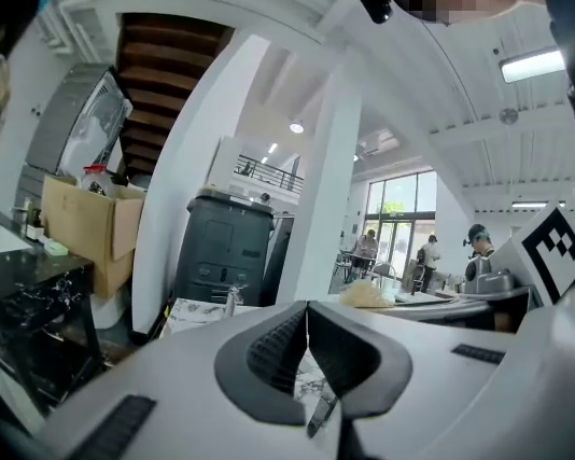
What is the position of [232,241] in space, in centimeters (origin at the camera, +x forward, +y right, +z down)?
(97.2, -33.5, 7.3)

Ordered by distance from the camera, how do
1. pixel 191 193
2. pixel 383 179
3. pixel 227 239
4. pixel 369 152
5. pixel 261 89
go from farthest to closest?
pixel 383 179
pixel 369 152
pixel 261 89
pixel 191 193
pixel 227 239

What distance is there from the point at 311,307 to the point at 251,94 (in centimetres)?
503.0

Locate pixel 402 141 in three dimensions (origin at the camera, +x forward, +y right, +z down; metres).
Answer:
(4.205, 3.784, -2.959)

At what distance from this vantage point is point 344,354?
70 millimetres

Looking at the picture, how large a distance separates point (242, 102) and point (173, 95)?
1.42 meters

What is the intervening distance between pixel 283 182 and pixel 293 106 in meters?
2.54

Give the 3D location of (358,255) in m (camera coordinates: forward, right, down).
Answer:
(3.731, 1.711, 0.650)

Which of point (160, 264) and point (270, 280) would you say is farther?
point (270, 280)

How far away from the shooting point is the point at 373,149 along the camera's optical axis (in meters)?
4.61

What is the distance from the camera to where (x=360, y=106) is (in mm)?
906

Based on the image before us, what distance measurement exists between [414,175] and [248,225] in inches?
262.55

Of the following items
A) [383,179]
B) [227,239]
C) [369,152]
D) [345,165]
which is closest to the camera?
[345,165]

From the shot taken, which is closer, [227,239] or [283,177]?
[227,239]

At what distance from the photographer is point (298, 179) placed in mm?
5744

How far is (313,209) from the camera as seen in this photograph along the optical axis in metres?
0.81

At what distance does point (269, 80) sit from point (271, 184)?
3208 mm

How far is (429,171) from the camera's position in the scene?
14.278 feet

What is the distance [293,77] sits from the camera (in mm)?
2932

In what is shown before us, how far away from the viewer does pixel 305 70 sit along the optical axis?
8.817ft

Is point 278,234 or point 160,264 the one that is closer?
point 160,264

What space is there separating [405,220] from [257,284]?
6.06 metres

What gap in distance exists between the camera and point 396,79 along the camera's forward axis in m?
1.01
